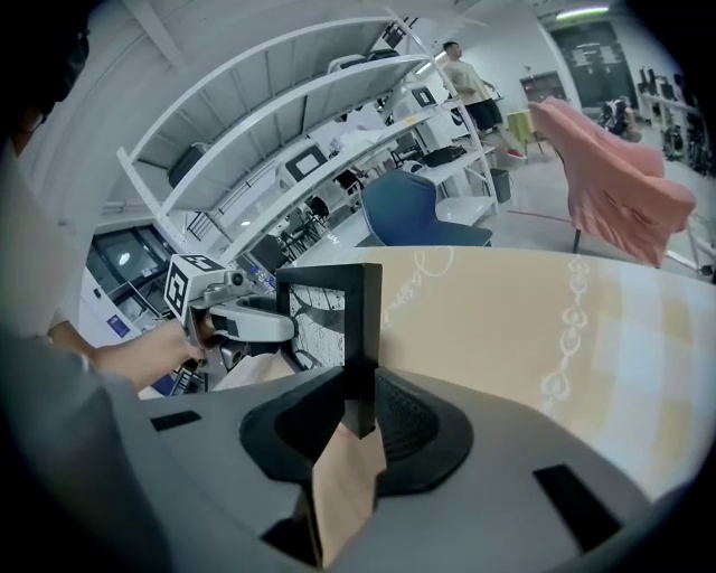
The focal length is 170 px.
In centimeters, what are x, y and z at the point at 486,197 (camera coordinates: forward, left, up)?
(120.0, -111.3, 77.6)

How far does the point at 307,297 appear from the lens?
151 mm

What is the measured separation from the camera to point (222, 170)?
0.700 m

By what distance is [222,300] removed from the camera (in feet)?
0.568

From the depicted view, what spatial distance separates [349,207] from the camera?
2366 mm

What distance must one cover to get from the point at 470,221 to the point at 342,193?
1707 millimetres

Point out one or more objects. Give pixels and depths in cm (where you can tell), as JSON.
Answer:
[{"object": "pink-draped chair", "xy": [610, 168]}, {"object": "blue chair", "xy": [408, 213], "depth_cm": 84.9}]

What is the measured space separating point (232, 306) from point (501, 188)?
198.0 cm

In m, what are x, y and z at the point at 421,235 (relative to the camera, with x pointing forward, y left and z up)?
(0.907, -0.342, 0.279)

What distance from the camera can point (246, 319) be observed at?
15.1cm

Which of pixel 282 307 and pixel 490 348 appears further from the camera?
pixel 282 307

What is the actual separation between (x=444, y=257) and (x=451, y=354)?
0.118m

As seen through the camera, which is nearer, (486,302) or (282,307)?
(486,302)

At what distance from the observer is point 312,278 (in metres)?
0.132

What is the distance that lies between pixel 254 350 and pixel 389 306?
200 mm

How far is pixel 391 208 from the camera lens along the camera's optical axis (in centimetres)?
82.4

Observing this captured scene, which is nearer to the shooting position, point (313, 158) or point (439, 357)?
point (439, 357)

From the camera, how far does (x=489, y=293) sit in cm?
13.0
